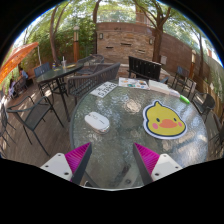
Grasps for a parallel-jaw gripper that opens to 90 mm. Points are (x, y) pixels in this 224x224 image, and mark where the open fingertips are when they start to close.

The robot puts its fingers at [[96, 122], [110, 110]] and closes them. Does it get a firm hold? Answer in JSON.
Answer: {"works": false, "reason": "finger_hits_object"}

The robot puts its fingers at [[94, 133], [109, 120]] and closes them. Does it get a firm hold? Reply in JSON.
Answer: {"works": true}

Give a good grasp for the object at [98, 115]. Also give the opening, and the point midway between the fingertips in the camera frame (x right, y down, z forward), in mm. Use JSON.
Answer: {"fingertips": [[86, 128], [105, 115]], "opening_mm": 88, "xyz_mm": [-56, 37, 307]}

